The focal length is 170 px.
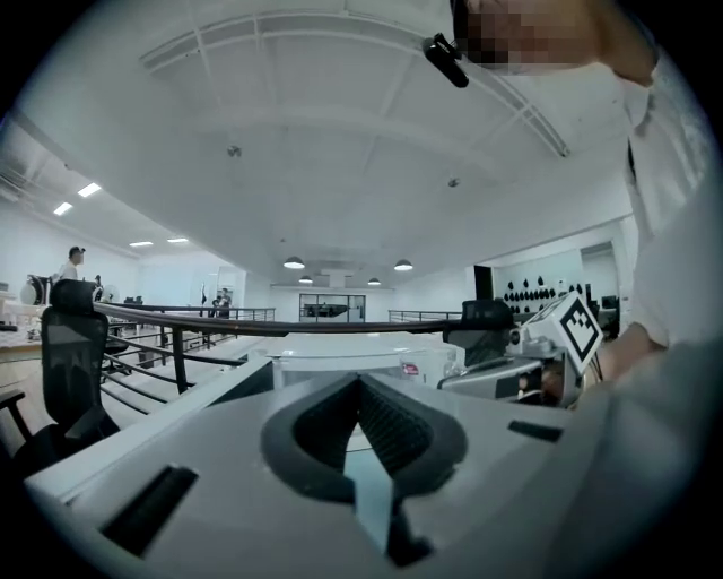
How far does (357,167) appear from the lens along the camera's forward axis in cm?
283.7

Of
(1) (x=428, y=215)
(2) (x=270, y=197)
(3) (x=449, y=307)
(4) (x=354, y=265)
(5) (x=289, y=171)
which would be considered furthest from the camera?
(4) (x=354, y=265)

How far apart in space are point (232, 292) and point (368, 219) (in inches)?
194.41

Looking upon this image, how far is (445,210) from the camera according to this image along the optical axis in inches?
156.62

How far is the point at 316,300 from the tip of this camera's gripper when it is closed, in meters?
8.381

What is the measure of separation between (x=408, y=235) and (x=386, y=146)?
3280 millimetres

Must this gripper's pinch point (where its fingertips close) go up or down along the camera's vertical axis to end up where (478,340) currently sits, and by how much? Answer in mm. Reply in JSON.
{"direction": "down", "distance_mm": 239}

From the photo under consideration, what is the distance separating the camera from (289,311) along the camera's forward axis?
7.794 m

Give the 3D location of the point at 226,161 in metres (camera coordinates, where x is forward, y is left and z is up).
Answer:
(2.158, 2.450, 2.317)

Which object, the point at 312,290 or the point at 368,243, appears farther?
the point at 312,290

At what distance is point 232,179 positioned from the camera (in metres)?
2.613

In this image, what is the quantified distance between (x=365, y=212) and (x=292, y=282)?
5446 mm

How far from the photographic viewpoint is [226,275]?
190.56 inches

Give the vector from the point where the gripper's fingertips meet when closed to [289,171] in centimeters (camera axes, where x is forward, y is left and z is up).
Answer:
(266.8, 140.5, 233.7)

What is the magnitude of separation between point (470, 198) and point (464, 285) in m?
2.632

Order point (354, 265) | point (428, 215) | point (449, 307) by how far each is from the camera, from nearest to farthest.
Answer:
point (428, 215)
point (449, 307)
point (354, 265)

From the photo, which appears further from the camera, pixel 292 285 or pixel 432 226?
pixel 292 285

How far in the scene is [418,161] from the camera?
2.600m

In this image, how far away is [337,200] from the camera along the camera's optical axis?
12.497 ft

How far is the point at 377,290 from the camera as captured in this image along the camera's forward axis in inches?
351.16

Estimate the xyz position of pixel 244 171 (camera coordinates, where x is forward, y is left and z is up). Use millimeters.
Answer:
(2519, 2265, 2275)

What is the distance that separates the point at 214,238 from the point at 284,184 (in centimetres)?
182.2

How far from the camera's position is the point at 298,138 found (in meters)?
2.099

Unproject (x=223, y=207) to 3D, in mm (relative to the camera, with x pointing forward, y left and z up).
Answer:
(2709, 2824, 1660)

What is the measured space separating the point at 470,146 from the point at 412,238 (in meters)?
3.493

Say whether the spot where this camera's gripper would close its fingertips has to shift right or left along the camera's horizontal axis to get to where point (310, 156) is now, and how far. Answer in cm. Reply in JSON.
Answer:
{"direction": "left", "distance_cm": 92.4}

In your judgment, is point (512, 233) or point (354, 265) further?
point (354, 265)
